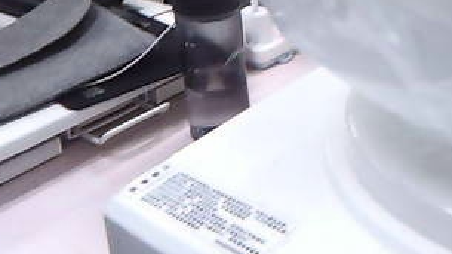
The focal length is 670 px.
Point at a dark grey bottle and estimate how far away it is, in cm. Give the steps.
Location: (206, 0)
Opposite edges: (182, 47), (241, 39)
Size in the image = sqrt((241 - 182)**2 + (47 - 39)**2) = 60 px
Physical size ~ 6.2 cm
Distance = focal length * physical size / size in the image = 670 * 6.2 / 60 = 69.2 cm
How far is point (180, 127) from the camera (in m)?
0.780
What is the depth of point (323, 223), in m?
0.271
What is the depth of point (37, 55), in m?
0.813
